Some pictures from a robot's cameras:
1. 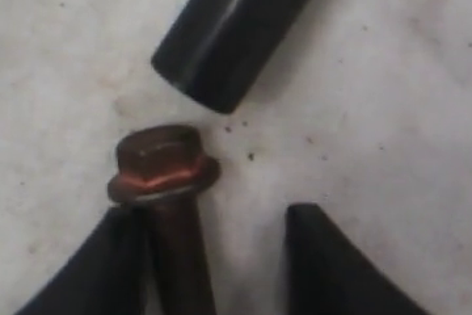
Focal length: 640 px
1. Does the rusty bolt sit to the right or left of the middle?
left
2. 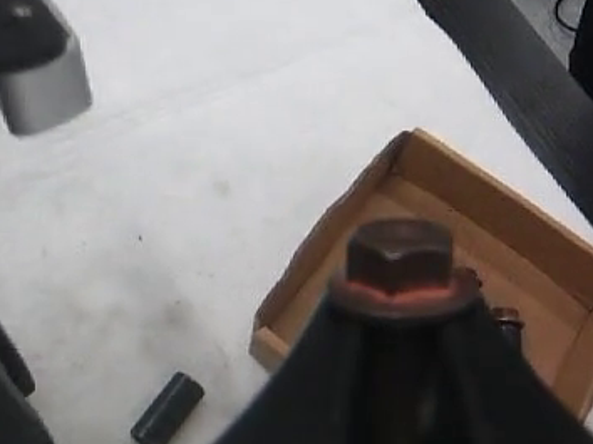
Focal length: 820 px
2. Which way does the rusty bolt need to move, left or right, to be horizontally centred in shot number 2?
left
